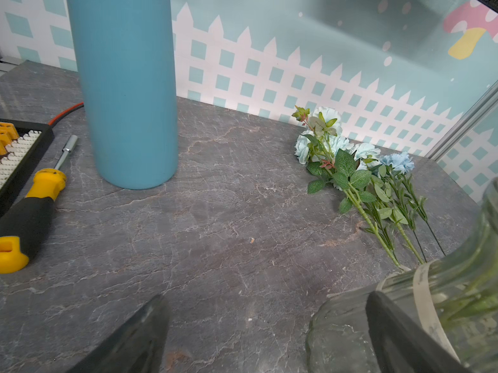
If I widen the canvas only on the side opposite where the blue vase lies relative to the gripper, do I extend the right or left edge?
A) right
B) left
A) right
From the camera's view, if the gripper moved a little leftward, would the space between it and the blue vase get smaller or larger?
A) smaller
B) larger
A) smaller
